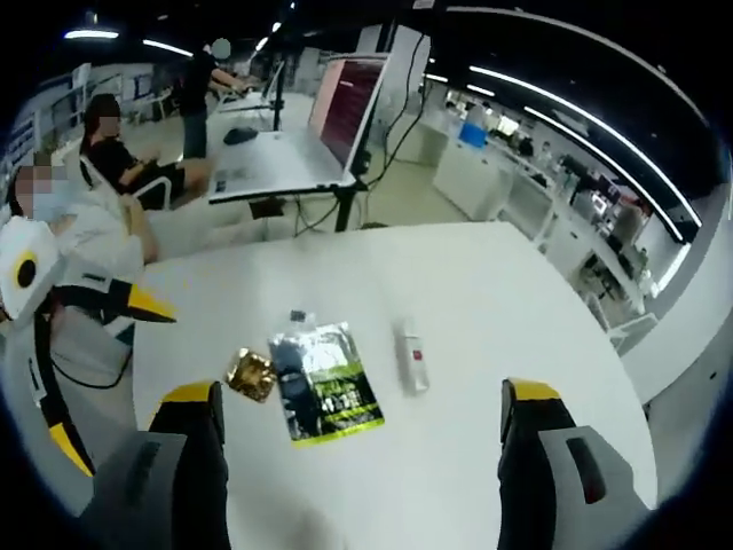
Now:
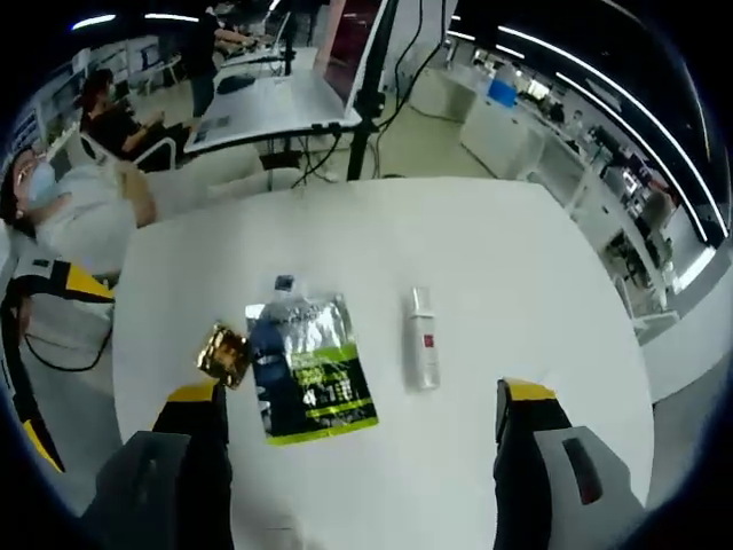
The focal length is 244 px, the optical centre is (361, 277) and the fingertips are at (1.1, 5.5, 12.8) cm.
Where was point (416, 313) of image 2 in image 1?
[405, 335]
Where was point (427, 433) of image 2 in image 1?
[425, 430]
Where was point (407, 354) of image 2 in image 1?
[401, 367]
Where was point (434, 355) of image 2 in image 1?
[423, 366]
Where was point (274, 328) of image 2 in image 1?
[293, 351]
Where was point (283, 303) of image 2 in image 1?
[299, 331]
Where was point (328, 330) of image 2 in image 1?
[337, 352]
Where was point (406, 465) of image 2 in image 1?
[410, 458]
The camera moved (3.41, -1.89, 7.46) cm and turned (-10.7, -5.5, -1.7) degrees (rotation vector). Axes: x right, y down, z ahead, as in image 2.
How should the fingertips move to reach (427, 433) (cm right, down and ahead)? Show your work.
Same point in image 1: (425, 430)
Lens distortion: noticeable, but triangulation still works here
Corrected for the turn = (425, 430) rotated by (10.7, 5.5, 1.7) degrees = (440, 378)
Shift in y = 378 − 433 = -55 px
Pixels from centre = 378 − 277 = 101 px
Depth = (focal length × move down − pixels from centre × move ahead) ÷ shift = (244 × (-1.89) − 101 × 7.46) ÷ (-55) = (-461.16 − 753.46) ÷ (-55) = -1214.62 ÷ (-55) = 22.1 cm
Right of the camera ≈ 7.2 cm
Down from the camera ≈ 17.3 cm
Offset = (right, down, depth) − fingertips = (7.2, 17.3, 22.1) − (1.1, 5.5, 12.8) = (6.1, 11.8, 9.3) cm
Would closing now pinch that exact spot? no
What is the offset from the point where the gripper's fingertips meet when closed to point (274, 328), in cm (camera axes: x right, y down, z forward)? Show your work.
Same point in image 1: (293, 351)
Lens distortion: small
Corrected for the turn = (293, 351) rotated by (10.7, 5.5, 1.7) degrees = (318, 301)
Shift in x = 318 − 274 = 44 px
Pixels from centre = 318 − 361 = -43 px
Depth = (focal length × move right − pixels from centre × move ahead) ÷ shift = (244 × 3.41 − (-43) × 7.46) ÷ 44 = (832.04 − (-320.78)) ÷ 44 = 1152.82 ÷ 44 = 26.2 cm
Right of the camera ≈ -10.0 cm
Down from the camera ≈ 5.9 cm
Offset = (right, down, depth) − fingertips = (-10.0, 5.9, 26.2) − (1.1, 5.5, 12.8) = (-11.1, 0.4, 13.4) cm
Would closing now pinch that exact spot? no
